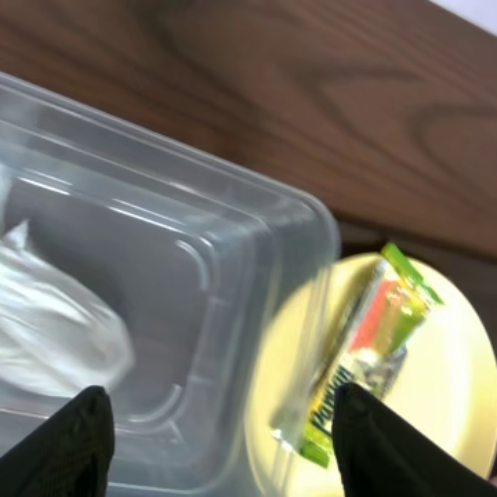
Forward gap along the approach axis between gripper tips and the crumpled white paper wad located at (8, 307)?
About 10.5 centimeters, forward only.
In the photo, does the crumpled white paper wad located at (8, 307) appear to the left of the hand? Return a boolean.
true
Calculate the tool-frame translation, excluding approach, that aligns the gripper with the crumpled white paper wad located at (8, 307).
It's 9.7 centimeters left and 4.4 centimeters down in the gripper's frame.
